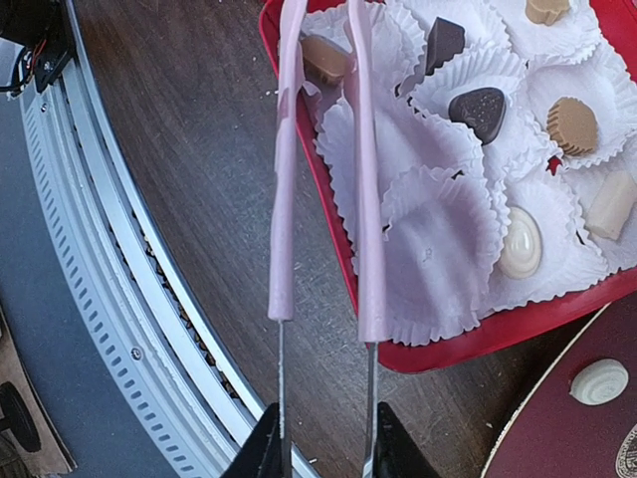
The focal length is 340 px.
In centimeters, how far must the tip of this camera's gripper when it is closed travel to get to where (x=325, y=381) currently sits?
10.7

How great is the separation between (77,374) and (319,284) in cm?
27.5

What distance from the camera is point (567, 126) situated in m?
0.134

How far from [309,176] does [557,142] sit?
0.139 metres

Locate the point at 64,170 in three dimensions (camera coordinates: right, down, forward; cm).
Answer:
(-24.4, -6.2, 24.9)

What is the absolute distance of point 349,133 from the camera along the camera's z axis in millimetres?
162

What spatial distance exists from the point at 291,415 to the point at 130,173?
0.691 ft

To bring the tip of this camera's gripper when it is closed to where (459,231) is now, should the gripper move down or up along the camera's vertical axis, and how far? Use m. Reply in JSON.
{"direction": "up", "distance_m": 0.057}

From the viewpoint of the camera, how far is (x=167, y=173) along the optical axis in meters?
0.218

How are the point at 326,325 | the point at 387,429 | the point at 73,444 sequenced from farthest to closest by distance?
the point at 73,444 > the point at 326,325 > the point at 387,429

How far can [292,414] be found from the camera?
0.658ft

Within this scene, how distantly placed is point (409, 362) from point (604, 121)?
0.176 m

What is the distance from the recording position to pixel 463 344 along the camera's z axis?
0.130m

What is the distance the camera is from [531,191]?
147mm

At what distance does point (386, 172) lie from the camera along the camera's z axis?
15.8 centimetres

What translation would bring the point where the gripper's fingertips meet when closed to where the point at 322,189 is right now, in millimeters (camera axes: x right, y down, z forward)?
(-2, -74, 50)

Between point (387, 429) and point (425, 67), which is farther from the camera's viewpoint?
point (425, 67)

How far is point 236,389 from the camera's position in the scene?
0.210 metres

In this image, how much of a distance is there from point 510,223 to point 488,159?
3.5 cm

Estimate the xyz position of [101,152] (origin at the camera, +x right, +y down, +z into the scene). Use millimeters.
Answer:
(-189, -71, 238)

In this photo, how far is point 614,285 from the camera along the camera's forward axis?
0.112m

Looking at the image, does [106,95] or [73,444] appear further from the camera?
[73,444]

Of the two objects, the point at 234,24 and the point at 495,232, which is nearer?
the point at 495,232

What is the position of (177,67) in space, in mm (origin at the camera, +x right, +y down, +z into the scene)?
(-109, -126, 214)

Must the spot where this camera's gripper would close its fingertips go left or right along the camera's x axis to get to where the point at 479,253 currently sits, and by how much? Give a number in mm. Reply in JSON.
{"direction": "right", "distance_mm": 71}

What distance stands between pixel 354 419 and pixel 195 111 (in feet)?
0.751

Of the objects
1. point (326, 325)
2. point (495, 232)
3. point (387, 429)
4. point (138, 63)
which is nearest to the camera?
point (387, 429)
